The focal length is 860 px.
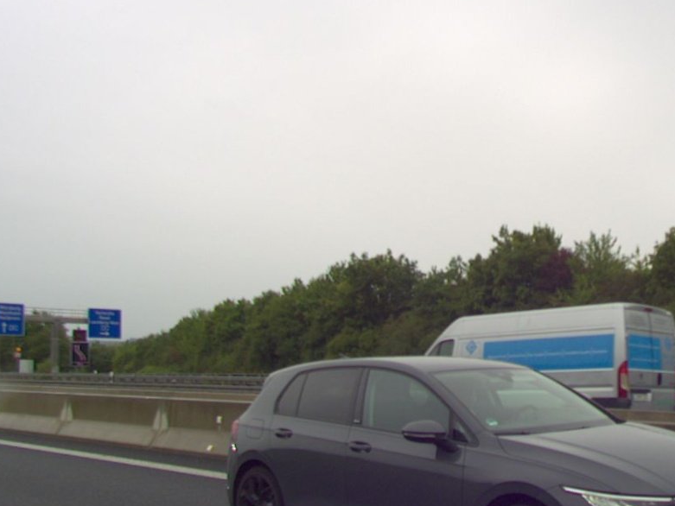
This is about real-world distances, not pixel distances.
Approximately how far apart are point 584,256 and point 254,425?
193 ft

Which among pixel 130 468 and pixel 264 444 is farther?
pixel 130 468

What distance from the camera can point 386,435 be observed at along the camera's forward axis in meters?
5.63

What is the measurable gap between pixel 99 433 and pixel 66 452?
909 millimetres

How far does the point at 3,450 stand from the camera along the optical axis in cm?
1524

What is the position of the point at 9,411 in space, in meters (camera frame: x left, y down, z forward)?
(6.67, 3.26, 19.16)

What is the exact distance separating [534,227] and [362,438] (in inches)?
2570

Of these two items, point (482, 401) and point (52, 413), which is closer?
point (482, 401)

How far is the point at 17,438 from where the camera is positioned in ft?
57.7

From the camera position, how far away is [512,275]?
64.4 metres

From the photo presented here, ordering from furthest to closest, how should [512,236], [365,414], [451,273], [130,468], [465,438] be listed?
[451,273]
[512,236]
[130,468]
[365,414]
[465,438]

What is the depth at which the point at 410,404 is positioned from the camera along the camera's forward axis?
7.41 metres

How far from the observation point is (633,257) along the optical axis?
6287 centimetres

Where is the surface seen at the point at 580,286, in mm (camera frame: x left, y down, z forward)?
(-17972, 2271, 61847)

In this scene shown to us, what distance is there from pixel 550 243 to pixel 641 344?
55.6m

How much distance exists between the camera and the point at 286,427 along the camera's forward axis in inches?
236

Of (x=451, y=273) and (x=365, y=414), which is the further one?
(x=451, y=273)

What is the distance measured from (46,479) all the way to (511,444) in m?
7.40

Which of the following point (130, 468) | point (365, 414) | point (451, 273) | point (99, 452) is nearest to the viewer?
point (365, 414)

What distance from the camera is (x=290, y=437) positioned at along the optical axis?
627cm

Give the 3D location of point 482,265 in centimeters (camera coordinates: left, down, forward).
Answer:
(-1184, 96, 6918)

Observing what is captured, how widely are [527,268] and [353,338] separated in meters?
21.2

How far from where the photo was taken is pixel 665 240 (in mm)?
56148
